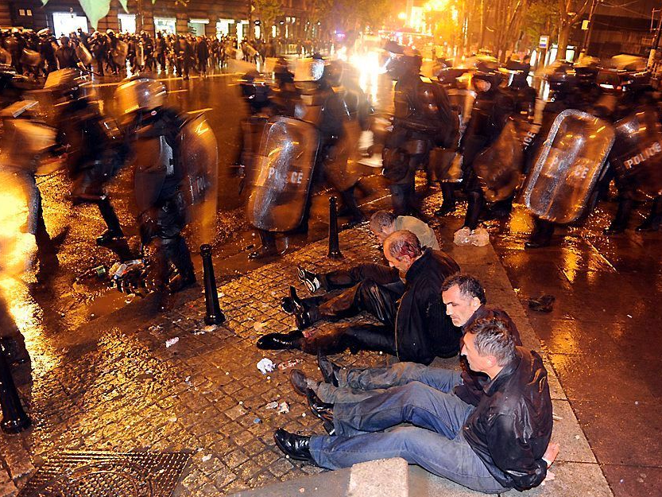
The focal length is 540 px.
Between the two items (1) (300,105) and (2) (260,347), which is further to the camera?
(1) (300,105)

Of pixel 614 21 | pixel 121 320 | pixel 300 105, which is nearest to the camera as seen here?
pixel 121 320

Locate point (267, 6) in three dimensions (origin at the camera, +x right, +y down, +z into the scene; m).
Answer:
(-5.58, -21.25, 47.73)

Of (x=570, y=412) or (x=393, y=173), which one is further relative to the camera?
(x=393, y=173)

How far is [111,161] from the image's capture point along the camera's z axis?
7497 mm

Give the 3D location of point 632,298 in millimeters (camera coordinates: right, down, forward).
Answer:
(3515, 584, 6237)

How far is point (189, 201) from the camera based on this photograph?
6.43m

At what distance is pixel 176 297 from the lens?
6297mm

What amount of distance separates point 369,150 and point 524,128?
3.42 metres

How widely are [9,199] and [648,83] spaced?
9.06 meters

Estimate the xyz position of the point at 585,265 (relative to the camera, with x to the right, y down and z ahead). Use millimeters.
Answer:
(3399, 233, 7158)

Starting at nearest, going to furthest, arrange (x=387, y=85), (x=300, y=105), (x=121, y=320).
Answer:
1. (x=121, y=320)
2. (x=300, y=105)
3. (x=387, y=85)

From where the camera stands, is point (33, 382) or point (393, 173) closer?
point (33, 382)

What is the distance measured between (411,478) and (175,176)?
4035mm

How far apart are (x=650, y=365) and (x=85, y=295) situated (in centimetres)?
615

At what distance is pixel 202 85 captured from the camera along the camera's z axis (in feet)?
86.9

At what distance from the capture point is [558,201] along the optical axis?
754 cm

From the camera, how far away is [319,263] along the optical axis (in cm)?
723

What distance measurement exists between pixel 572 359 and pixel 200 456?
11.1ft

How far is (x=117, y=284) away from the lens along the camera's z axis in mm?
6695

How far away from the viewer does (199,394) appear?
4.55 m

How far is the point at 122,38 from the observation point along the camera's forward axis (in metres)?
30.7

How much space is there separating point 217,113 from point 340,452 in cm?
1609
